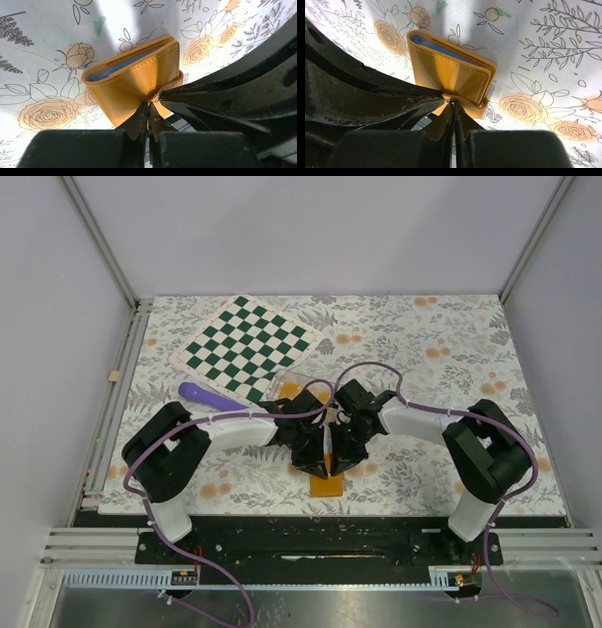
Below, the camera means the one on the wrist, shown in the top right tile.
The strap located at (473, 107) is positioned to the gripper's right.
